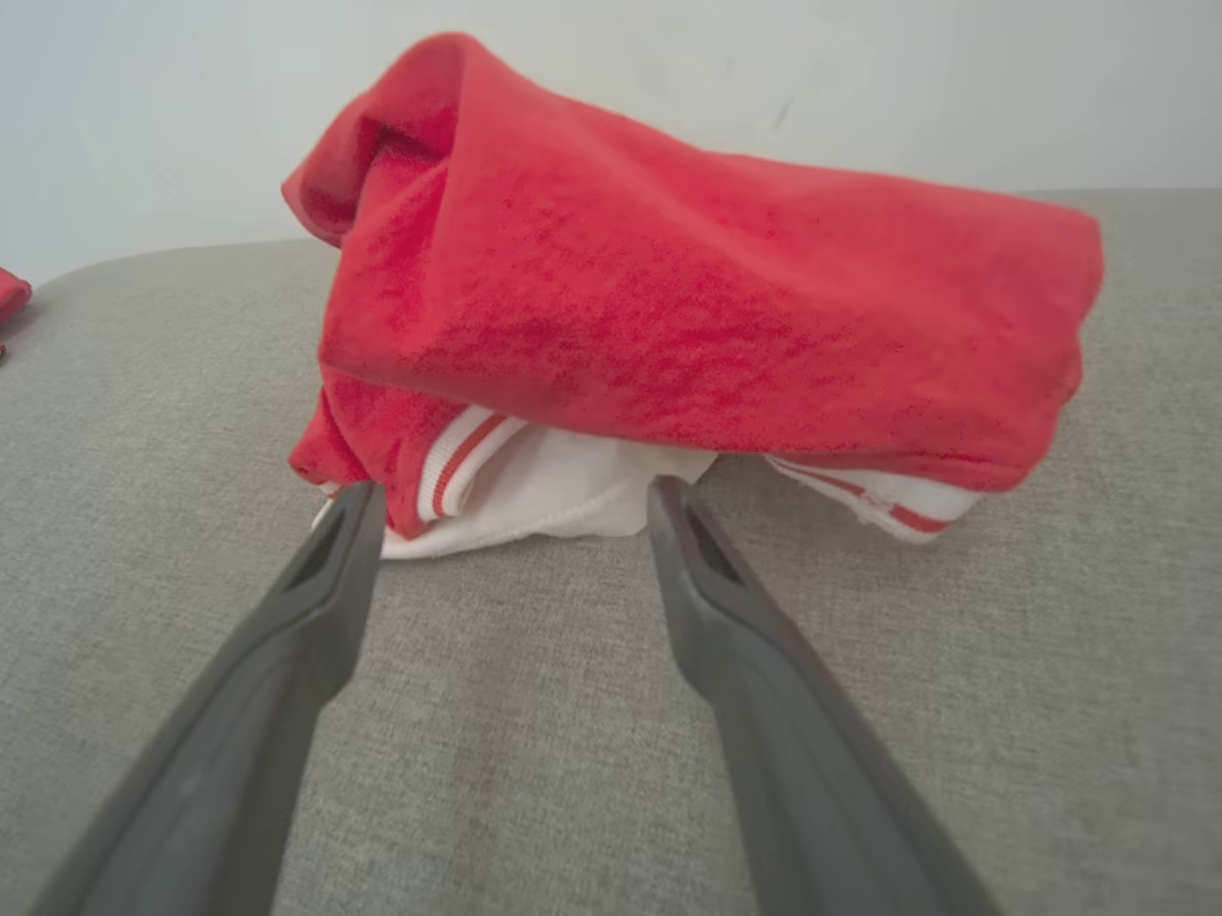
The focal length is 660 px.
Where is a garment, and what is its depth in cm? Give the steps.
Position in the image: (703, 296)
Edge pixels: (329, 299), (1101, 280)
Size in pixels = sqrt((1101 - 329)^2 + (299 - 280)^2) = 772 px
True size: about 12.9 cm
Depth = focal length * true size / size in pixels = 660 * 12.9 / 772 = 11.0 cm
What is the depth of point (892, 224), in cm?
11.0
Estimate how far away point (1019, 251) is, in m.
0.104
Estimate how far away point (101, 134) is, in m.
0.622
